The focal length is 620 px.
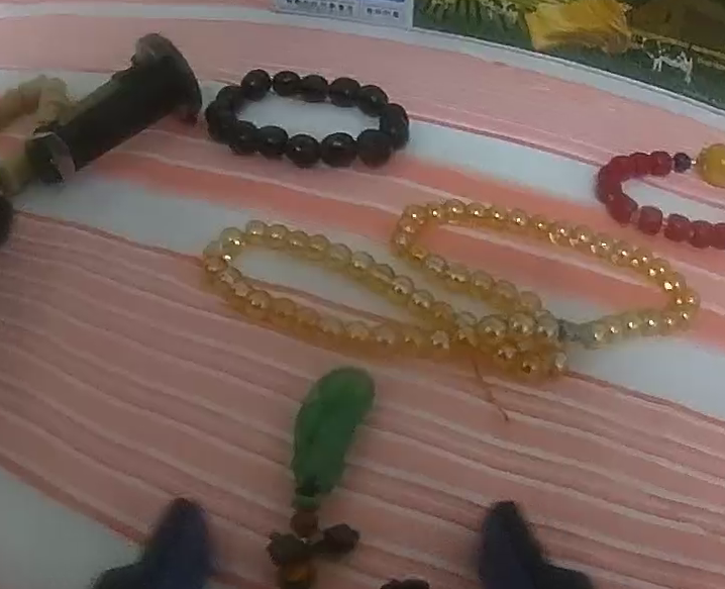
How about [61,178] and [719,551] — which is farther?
[61,178]

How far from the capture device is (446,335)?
0.507 ft

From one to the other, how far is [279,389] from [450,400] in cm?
4.0

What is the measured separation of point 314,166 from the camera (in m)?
0.213

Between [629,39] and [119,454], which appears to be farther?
[629,39]

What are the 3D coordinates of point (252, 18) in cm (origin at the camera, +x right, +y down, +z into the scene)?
(-6.1, -16.0, 32.8)

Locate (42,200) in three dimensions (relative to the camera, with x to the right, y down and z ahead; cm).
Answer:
(-11.3, -3.5, 19.8)

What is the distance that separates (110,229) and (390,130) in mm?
103

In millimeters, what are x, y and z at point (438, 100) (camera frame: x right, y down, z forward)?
(33, -83, 254)

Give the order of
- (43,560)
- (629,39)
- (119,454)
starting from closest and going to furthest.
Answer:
1. (43,560)
2. (119,454)
3. (629,39)

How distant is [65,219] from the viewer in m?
0.190

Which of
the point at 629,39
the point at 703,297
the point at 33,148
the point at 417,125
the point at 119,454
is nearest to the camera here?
the point at 119,454

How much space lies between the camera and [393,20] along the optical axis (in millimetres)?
317

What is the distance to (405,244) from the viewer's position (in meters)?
0.180

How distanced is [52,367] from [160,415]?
3.6cm

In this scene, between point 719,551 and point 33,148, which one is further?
point 33,148

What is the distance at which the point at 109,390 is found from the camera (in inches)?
5.51

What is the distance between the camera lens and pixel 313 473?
124mm

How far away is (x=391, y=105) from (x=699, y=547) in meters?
0.183

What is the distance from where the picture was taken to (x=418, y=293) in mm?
166

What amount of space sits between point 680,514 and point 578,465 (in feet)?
0.090

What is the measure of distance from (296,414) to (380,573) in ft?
0.138

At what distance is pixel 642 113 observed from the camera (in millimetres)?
262
